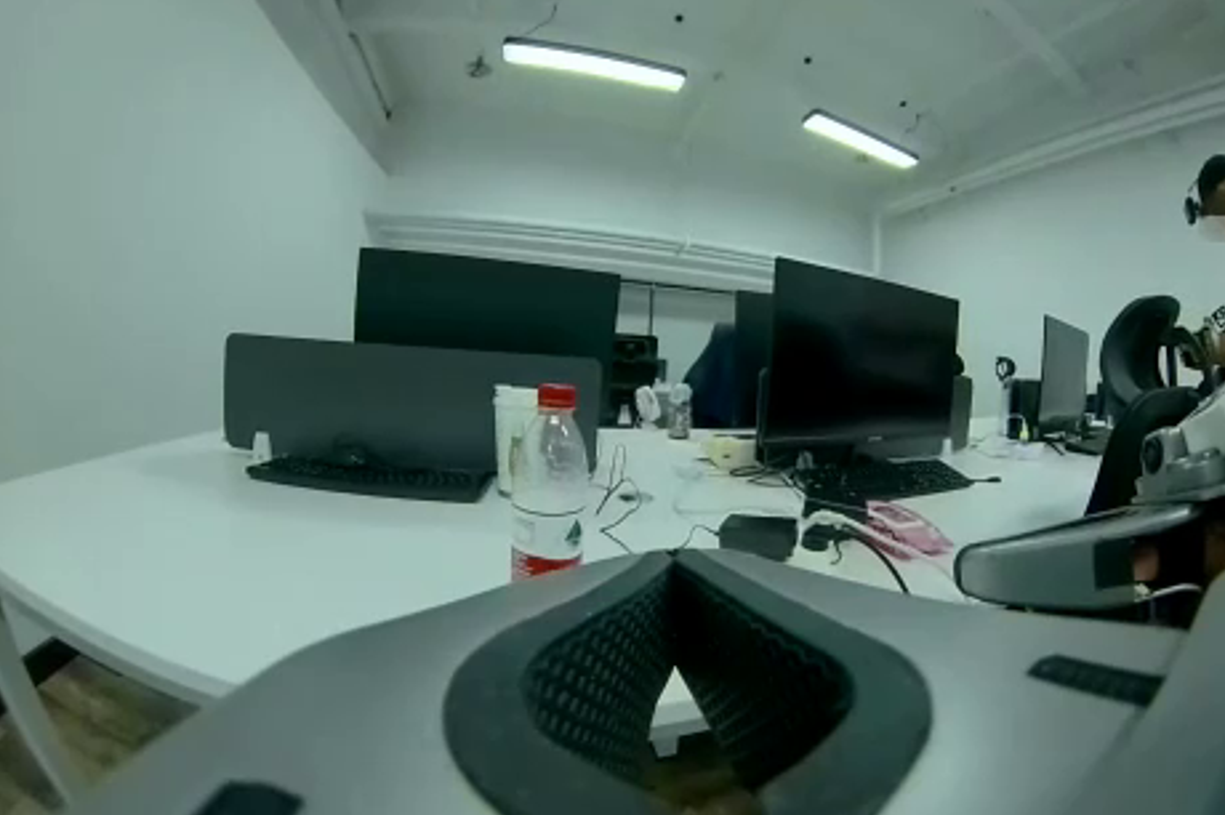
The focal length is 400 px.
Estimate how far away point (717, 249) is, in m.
3.74
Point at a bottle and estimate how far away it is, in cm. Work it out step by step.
Location: (552, 478)
Edges: (515, 482), (587, 482)
Size in the image = 587 - 515 = 72 px
Actual size ≈ 5.9 cm
Distance from the camera = focal length * actual size / size in the image = 400 * 5.9 / 72 = 32.8 cm
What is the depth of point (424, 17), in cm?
200.0
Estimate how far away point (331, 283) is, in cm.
223.5
